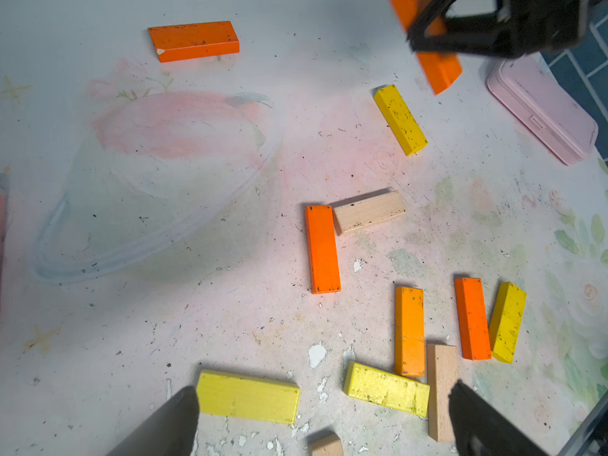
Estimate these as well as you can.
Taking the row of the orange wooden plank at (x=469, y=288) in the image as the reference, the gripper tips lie below it.
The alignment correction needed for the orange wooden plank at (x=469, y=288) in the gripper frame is 0.175 m to the right and 0.100 m down.
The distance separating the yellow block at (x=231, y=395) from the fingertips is 0.167 m.
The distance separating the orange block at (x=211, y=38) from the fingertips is 0.347 m.
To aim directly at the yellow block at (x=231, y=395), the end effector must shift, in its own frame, down.
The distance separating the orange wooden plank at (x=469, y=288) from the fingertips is 0.276 m.
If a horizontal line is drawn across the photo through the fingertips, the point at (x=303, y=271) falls above it.
